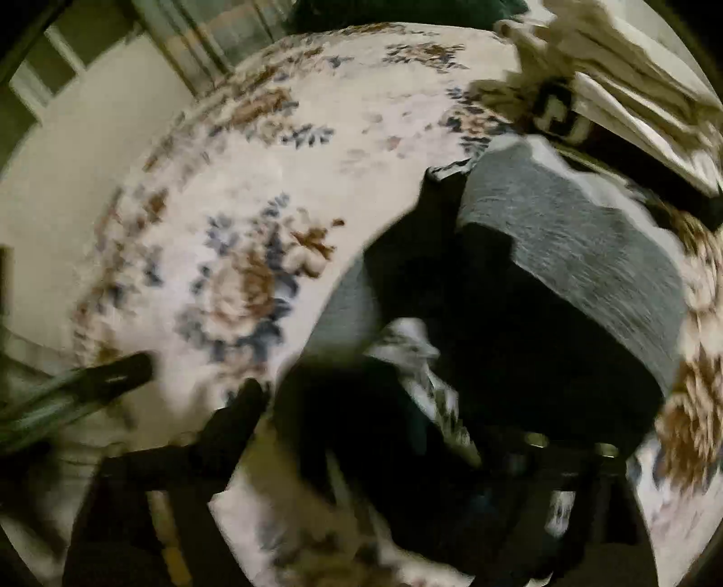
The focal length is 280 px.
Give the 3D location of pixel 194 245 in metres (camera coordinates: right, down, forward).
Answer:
(-0.225, -0.084, 0.327)

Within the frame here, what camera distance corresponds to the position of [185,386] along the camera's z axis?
0.255 metres

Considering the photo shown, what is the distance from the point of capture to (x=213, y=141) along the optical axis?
45.3 cm

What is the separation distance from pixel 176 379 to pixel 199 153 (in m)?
0.464

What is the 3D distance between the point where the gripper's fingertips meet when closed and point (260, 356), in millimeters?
143

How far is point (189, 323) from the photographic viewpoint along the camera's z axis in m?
0.281

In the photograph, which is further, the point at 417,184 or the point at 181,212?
the point at 181,212

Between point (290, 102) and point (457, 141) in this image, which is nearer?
point (457, 141)

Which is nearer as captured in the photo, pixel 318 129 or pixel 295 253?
pixel 295 253

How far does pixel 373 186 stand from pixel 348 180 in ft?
0.106

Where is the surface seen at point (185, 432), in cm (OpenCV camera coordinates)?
(-18.9, 13.7, 23.6)

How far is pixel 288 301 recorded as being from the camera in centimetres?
25.1

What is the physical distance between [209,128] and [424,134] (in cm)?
53.7

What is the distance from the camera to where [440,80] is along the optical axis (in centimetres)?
32.3

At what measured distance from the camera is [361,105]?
34.3 centimetres

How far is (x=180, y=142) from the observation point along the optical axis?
53.6 cm

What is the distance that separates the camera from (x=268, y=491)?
204 mm

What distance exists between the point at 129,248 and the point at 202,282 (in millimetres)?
313

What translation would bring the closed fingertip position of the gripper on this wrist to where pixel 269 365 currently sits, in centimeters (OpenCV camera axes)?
(-8.1, 1.6, 10.5)

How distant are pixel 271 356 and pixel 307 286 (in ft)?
0.232

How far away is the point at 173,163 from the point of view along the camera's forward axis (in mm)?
488

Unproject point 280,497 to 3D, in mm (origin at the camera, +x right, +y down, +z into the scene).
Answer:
(-71, 172, 200)

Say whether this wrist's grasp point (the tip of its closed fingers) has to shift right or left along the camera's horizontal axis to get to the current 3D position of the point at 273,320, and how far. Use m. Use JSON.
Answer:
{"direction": "left", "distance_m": 0.080}

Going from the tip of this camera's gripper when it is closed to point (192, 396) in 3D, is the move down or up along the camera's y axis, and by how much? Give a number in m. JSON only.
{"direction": "down", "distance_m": 0.060}

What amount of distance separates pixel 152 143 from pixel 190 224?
29.92 inches
